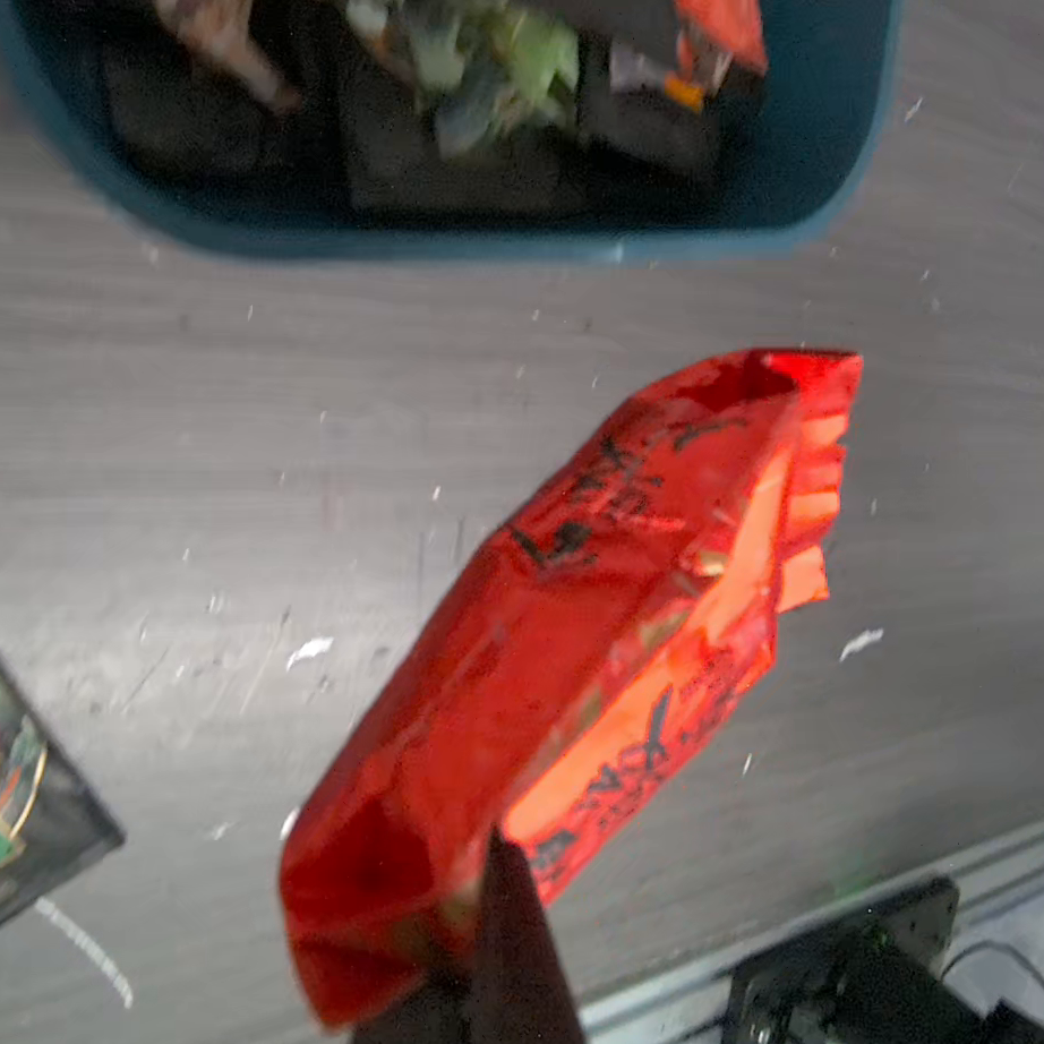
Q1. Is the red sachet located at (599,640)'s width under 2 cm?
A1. no

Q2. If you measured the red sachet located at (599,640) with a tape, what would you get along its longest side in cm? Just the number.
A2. 9.4

